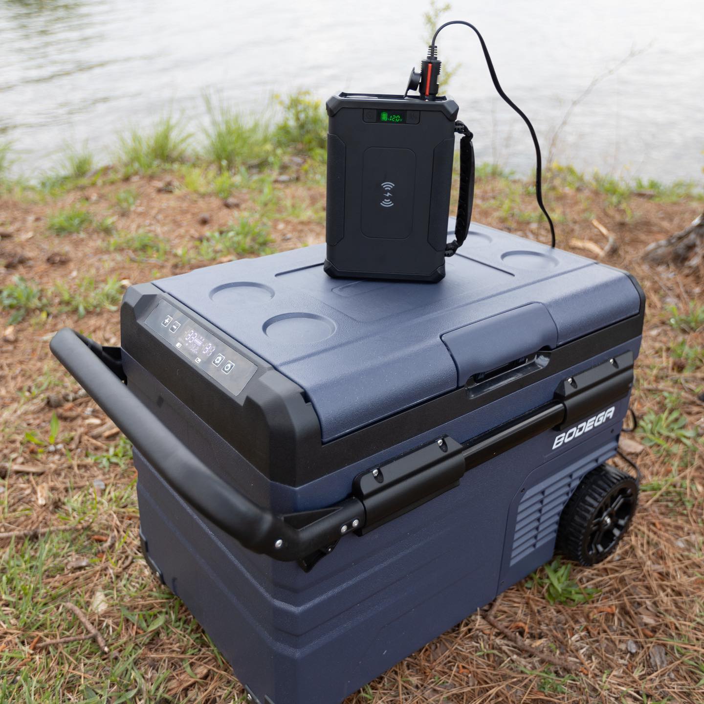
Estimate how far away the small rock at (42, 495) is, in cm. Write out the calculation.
Edges: (41, 483), (43, 505)
True size: about 6.4 cm
Apparent size = sqrt((43 - 41)^2 + (505 - 483)^2) = 22 px
Focal length: about 660 px
Distance from the camera = focal length * true size / apparent size = 660 * 6.4 / 22 = 192.0 cm
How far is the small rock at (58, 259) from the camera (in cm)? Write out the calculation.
Edges: (45, 259), (70, 259)
True size: about 11.8 cm
Apparent size = 70 - 45 = 25 px
Distance from the camera = focal length * true size / apparent size = 660 * 11.8 / 25 = 311.5 cm
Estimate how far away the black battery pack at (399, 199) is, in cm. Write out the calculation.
Edges: (391, 94), (391, 280)
True size: about 36.8 cm
Apparent size = 280 - 94 = 186 px
Distance from the camera = focal length * true size / apparent size = 660 * 36.8 / 186 = 130.6 cm
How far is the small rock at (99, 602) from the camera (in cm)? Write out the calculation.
Edges: (99, 589), (99, 615)
True size: about 6.2 cm
Apparent size = 615 - 589 = 26 px
Distance from the camera = focal length * true size / apparent size = 660 * 6.2 / 26 = 157.4 cm
